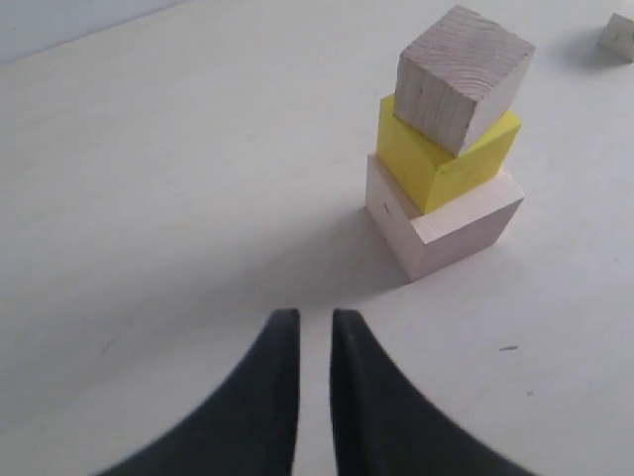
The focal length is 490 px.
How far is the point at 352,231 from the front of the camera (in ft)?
1.367

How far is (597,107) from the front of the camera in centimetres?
45.8

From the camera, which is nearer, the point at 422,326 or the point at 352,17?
the point at 422,326

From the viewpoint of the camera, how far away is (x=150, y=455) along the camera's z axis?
6.2 centimetres

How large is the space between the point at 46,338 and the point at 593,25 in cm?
59.1

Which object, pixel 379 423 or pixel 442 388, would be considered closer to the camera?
pixel 379 423

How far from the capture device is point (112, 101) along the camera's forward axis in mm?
506

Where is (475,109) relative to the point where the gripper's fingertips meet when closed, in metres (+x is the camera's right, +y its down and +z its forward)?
(0.077, -0.084, 0.122)

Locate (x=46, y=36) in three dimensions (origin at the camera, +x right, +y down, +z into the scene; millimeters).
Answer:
(-293, -196, 538)

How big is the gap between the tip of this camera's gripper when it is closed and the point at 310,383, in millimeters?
258

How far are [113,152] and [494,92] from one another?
0.366 meters

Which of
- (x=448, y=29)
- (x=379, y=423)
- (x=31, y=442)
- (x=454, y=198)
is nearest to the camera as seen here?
(x=379, y=423)

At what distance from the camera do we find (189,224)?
1.416 ft

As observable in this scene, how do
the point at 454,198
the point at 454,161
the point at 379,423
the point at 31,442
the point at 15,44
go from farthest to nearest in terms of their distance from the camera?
the point at 15,44
the point at 31,442
the point at 454,198
the point at 454,161
the point at 379,423

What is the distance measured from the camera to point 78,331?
393mm

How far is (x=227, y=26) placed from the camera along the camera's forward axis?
54.6 cm

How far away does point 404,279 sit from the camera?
39.3cm

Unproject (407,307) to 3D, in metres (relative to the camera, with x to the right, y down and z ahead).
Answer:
(0.073, 0.072, 0.382)

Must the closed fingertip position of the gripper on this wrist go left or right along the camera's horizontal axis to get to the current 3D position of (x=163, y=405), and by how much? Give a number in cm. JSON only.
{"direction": "left", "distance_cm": 11.3}

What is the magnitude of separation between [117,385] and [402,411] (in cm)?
35.2

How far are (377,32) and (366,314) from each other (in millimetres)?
311

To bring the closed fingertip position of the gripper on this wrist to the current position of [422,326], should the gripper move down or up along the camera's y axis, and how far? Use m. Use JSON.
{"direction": "down", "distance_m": 0.053}

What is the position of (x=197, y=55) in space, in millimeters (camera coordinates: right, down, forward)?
(-126, -174, 529)

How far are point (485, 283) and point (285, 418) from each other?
0.345 m

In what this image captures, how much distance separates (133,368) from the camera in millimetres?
376

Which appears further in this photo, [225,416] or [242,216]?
[242,216]

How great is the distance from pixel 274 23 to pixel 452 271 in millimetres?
336
